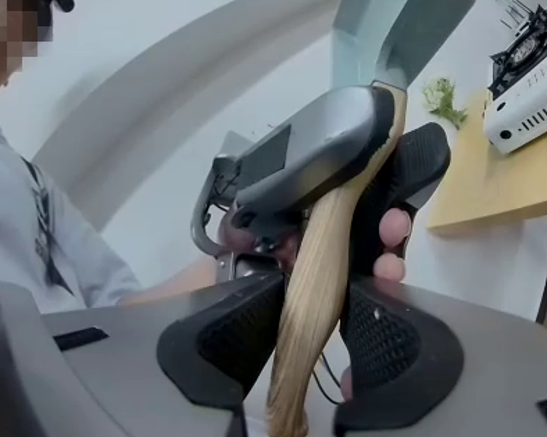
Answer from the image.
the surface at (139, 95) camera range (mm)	422
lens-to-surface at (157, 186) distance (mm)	469
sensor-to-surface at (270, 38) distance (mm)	528
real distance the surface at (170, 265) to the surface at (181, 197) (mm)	149
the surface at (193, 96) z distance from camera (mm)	496
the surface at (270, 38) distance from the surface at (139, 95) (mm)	441
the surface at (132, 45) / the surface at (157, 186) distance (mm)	336
